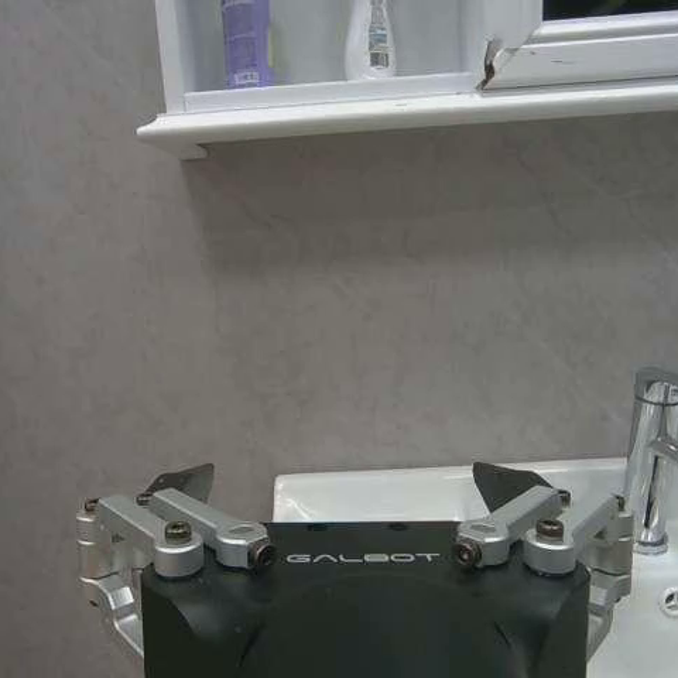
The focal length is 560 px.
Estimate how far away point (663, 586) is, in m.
0.545
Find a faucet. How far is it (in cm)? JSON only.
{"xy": [654, 452], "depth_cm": 55.0}
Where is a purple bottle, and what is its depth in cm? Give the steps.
Position in the image: (259, 57)
Opposite edges: (224, 45), (269, 41)
Size in the image = √((269 - 224)² + (45 - 41)²) = 45 px
True size ≈ 4.2 cm
Distance = focal length · true size / size in the image = 560 · 4.2 / 45 = 52.3 cm
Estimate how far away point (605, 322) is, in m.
0.618
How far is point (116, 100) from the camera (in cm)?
58.9
